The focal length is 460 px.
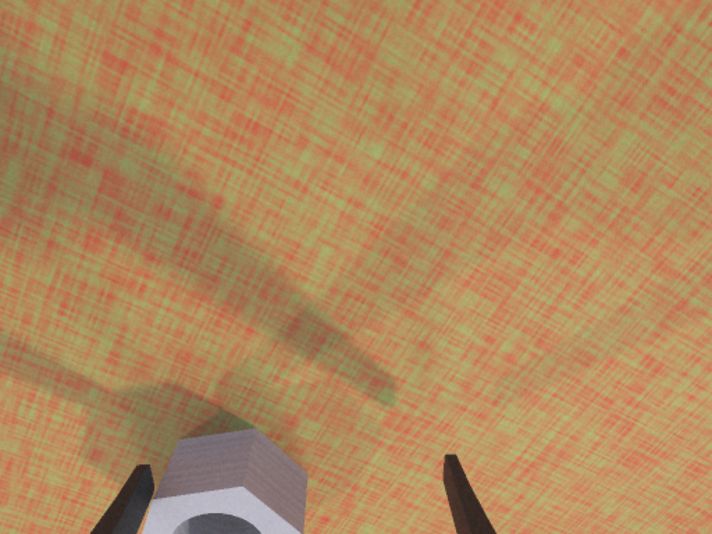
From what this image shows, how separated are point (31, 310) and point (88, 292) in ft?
0.051

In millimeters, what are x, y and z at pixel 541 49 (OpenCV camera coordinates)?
(39, -46, 96)

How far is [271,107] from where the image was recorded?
98mm

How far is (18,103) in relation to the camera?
0.096 m

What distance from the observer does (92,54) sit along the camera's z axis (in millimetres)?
93

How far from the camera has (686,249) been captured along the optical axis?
0.114m

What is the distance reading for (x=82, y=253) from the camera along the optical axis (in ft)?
0.356

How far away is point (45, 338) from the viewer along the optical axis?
0.116m

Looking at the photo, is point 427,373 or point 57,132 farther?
point 427,373

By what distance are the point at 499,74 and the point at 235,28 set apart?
0.182ft

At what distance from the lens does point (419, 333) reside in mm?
120

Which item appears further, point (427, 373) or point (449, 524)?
point (449, 524)

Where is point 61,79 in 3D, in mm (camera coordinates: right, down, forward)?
(-61, -39, 95)

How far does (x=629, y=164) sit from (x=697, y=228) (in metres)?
0.026

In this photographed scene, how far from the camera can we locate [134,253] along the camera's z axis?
0.358ft

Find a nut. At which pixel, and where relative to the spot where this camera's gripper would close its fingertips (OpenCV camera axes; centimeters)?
[230, 487], offset (-1.6, 0.1, -0.6)

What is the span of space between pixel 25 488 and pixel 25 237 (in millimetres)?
80
